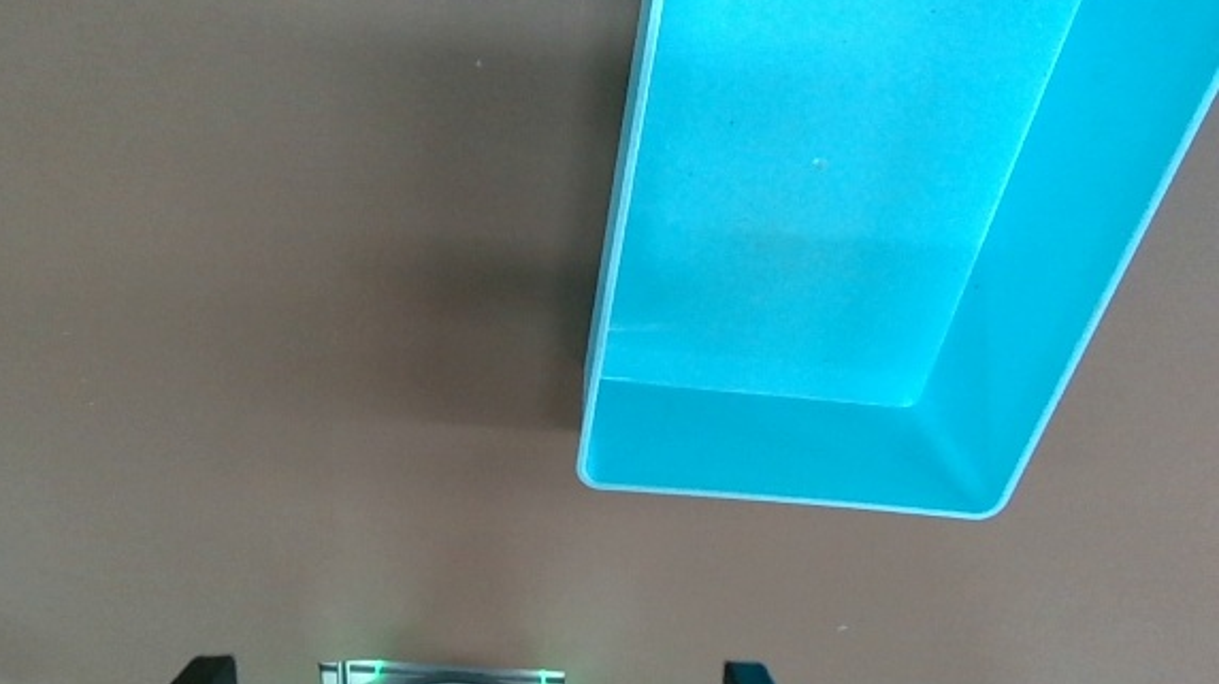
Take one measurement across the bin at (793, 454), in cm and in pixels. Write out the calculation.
Actual size ~ 24.0 cm
Edge pixels: (619, 155), (1161, 199)
Size in the image = sqrt((1161 - 619)**2 + (199 - 155)**2) = 544 px
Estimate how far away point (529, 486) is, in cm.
56.8
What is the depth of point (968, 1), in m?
0.412
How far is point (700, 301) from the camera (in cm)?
49.8
